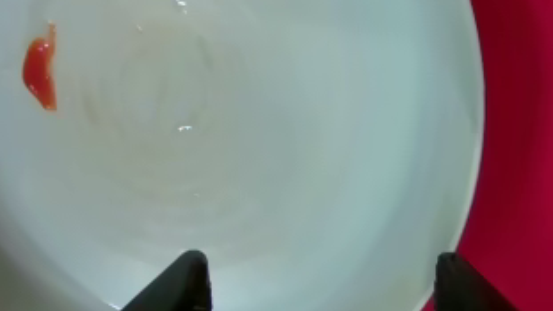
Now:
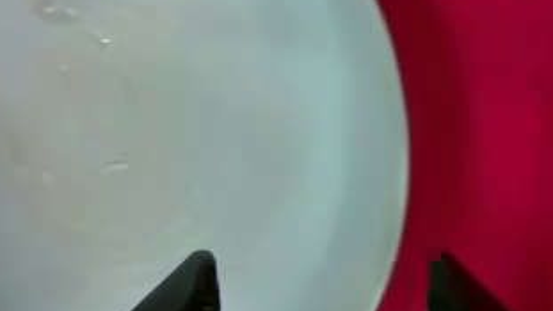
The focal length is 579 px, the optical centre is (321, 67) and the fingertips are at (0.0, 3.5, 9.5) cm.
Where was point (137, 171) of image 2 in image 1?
[205, 134]
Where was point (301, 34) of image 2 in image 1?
[378, 1]
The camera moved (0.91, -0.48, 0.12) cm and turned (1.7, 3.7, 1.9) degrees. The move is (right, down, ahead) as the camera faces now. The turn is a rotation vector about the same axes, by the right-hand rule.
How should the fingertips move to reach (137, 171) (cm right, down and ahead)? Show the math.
Match in image 1: (205, 134)
Lens distortion: small
With the camera's turn undone = (205, 134) rotated by (-1.7, -3.7, -1.9) degrees = (168, 157)
Parallax in x = 168 − 137 = 31 px
Pixels from centre = 168 − 321 = -153 px
Depth = (focal length × move right − pixels from centre × move ahead) ÷ parallax = (579 × 0.91 − (-153) × 0.12) ÷ 31 = (526.89 − (-18.36)) ÷ 31 = 545.25 ÷ 31 = 17.6 cm
Right of the camera = (x − centre x) × depth ÷ focal length = (137 − 321) × 17.6 ÷ 579 = -5.6 cm
Down from the camera = (y − centre y) × depth ÷ focal length = (171 − 67) × 17.6 ÷ 579 = 3.2 cm
From the fingertips = (right, down, depth) − fingertips = (-5.6, 3.2, 17.6) − (0.0, 3.5, 9.5) = (-5.6, -0.3, 8.1) cm
Is that point where the fingertips would close? no
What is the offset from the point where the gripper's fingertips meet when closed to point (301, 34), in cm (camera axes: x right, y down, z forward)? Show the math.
Match in image 1: (378, 1)
Lens distortion: small
With the camera's turn undone = (378, 1) rotated by (-1.7, -3.7, -1.9) degrees = (338, 17)
Parallax in x = 338 − 301 = 37 px
Pixels from centre = 338 − 321 = 17 px
Depth = (focal length × move right − pixels from centre × move ahead) ÷ parallax = (579 × 0.91 − 17 × 0.12) ÷ 37 = (526.89 − 2.04) ÷ 37 = 524.85 ÷ 37 = 14.2 cm
Right of the camera = (x − centre x) × depth ÷ focal length = (301 − 321) × 14.2 ÷ 579 = -0.5 cm
Down from the camera = (y − centre y) × depth ÷ focal length = (34 − 67) × 14.2 ÷ 579 = -0.8 cm
From the fingertips = (right, down, depth) − fingertips = (-0.5, -0.8, 14.2) − (0.0, 3.5, 9.5) = (-0.5, -4.3, 4.7) cm
Is that point where the fingertips would close? no
